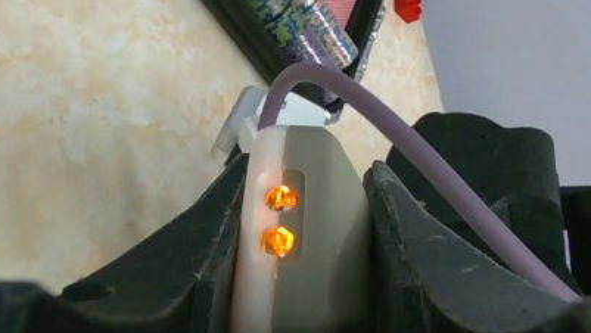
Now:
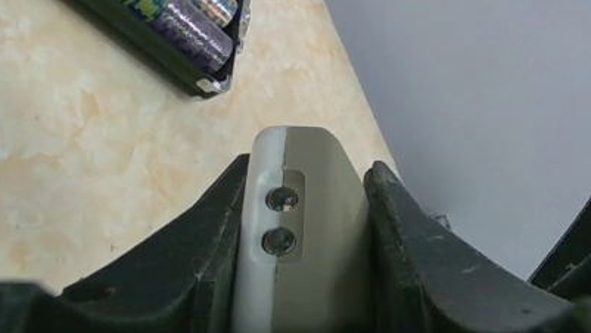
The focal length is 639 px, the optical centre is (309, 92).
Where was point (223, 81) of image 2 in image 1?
[333, 114]
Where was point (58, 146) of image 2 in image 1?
[187, 129]
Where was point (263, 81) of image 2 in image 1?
[368, 129]
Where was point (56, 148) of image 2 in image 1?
[186, 130]
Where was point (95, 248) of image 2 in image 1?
hidden
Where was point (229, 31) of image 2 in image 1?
[346, 72]
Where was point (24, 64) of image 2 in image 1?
[176, 56]
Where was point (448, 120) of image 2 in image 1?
hidden
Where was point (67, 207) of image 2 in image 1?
[183, 180]
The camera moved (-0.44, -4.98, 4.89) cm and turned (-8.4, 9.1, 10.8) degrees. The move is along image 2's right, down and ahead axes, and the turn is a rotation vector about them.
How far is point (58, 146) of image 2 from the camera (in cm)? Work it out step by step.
Same point in image 1: (187, 129)
Lens distortion: small
Without the rotation = (187, 129) rotated by (8.4, -9.1, -10.8) degrees = (79, 68)
Shift in y = 68 - 146 = -78 px
Pixels from centre = 68 - 92 = -24 px
Depth = (focal length * move down - pixels from centre * move ahead) / shift = (639 * (-4.98) - (-24) * 4.89) / (-78) = (-3182.22 - (-117.36)) / (-78) = -3064.86 / (-78) = 39.3 cm
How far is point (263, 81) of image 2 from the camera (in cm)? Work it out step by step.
Same point in image 1: (368, 129)
Lens distortion: small
Without the rotation = (368, 129) rotated by (8.4, -9.1, -10.8) degrees = (264, 33)
Shift in y = 33 - 81 = -48 px
Pixels from centre = 33 - 92 = -59 px
Depth = (focal length * move down - pixels from centre * move ahead) / shift = (639 * (-4.98) - (-59) * 4.89) / (-48) = (-3182.22 - (-288.51)) / (-48) = -2893.71 / (-48) = 60.3 cm
